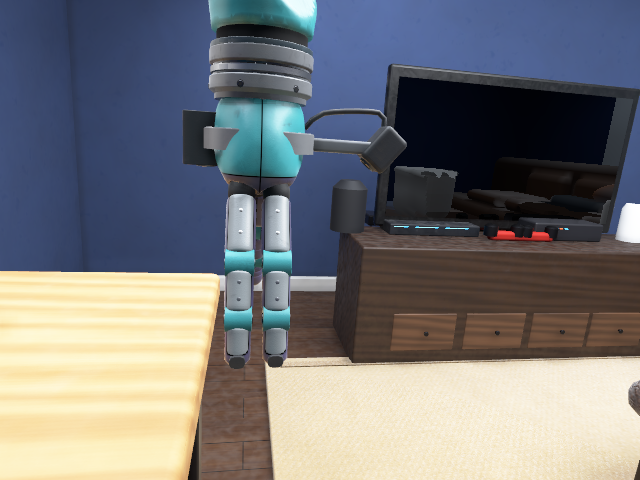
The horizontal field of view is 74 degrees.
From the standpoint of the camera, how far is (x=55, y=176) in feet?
7.737

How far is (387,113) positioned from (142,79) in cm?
153.6

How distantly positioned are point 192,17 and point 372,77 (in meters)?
1.177

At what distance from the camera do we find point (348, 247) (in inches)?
84.36

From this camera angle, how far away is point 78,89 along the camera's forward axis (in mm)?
2552

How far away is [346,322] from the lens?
7.033 feet

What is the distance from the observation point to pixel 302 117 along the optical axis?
24.8cm

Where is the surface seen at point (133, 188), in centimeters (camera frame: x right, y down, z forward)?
(-120.2, -33.2, 273.6)

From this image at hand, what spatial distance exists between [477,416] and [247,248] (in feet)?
5.761

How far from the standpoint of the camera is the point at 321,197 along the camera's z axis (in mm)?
2953

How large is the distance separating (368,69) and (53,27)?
183.0cm

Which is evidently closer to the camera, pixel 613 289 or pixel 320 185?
pixel 613 289

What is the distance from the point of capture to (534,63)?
2.977 metres

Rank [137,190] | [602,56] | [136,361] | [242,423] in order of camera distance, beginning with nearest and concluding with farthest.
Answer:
[136,361] → [242,423] → [137,190] → [602,56]

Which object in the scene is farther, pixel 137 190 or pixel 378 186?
pixel 137 190

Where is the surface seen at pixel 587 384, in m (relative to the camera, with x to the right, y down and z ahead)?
(1.249, 0.675, 1.983)

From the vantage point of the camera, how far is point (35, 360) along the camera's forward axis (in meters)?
0.453

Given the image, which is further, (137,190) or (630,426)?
(137,190)

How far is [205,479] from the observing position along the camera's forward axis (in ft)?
4.330

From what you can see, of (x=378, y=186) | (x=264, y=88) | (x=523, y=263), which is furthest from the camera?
(x=378, y=186)

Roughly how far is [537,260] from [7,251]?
8.048 ft

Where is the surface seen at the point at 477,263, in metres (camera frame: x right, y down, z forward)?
(0.742, 0.111, 1.999)

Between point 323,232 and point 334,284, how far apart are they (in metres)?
0.381
